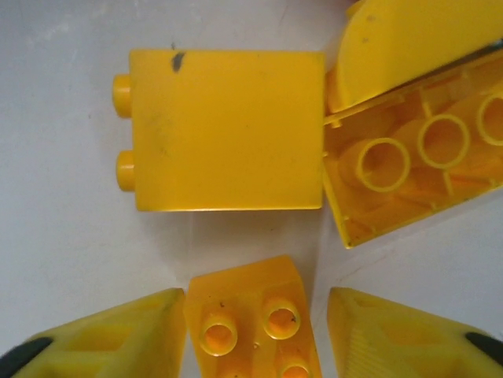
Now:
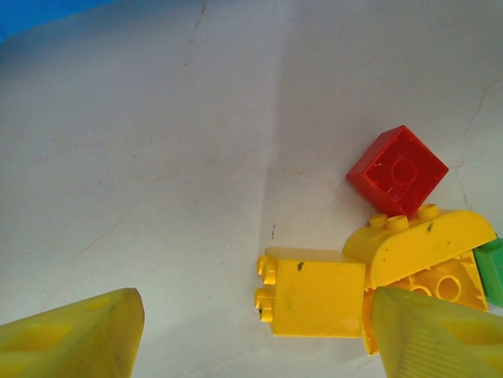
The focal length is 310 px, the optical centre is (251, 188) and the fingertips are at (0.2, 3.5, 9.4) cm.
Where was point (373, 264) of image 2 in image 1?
[342, 55]
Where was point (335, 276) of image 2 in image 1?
[259, 81]
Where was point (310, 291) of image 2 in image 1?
[206, 116]
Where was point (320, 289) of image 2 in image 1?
[226, 110]
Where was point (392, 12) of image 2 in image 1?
out of view
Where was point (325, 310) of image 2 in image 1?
[242, 155]
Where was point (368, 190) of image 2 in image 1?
out of view
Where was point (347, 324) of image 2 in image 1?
[293, 181]
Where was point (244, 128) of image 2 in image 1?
out of view
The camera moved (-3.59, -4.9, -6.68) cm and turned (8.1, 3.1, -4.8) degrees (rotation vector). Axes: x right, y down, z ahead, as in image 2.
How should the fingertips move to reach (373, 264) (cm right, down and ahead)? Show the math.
Same point in image 1: (342, 55)
Lens distortion: small
Corrected for the turn = (342, 55) rotated by (-8.1, -3.1, 4.8) degrees = (329, 112)
Shift in y = 112 - 264 = -152 px
Pixels from centre = 112 - 188 = -76 px
Depth = (focal length * move down - pixels from centre * move ahead) / shift = (310 * (-4.9) - (-76) * (-6.68)) / (-152) = (-1519 - 507.68) / (-152) = -2026.68 / (-152) = 13.3 cm
Right of the camera = (x - centre x) * depth / focal length = (373 - 251) * 13.3 / 310 = 5.2 cm
Down from the camera = (y - centre y) * depth / focal length = (264 - 188) * 13.3 / 310 = 3.3 cm
Offset = (right, down, depth) - fingertips = (5.2, 3.3, 13.3) - (0.2, 3.5, 9.4) = (5.0, -0.2, 3.9) cm
Between the fingers? no
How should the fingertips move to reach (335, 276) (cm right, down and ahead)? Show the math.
Same point in image 1: (259, 81)
Lens distortion: small
Corrected for the turn = (259, 81) rotated by (-8.1, -3.1, 4.8) degrees = (249, 128)
Shift in y = 128 - 276 = -148 px
Pixels from centre = 128 - 188 = -60 px
Depth = (focal length * move down - pixels from centre * move ahead) / shift = (310 * (-4.9) - (-60) * (-6.68)) / (-148) = (-1519 - 400.8) / (-148) = -1919.8 / (-148) = 13.0 cm
Right of the camera = (x - centre x) * depth / focal length = (335 - 251) * 13.0 / 310 = 3.5 cm
Down from the camera = (y - centre y) * depth / focal length = (276 - 188) * 13.0 / 310 = 3.7 cm
Offset = (right, down, depth) - fingertips = (3.5, 3.7, 13.0) - (0.2, 3.5, 9.4) = (3.3, 0.2, 3.6) cm
Between the fingers? no
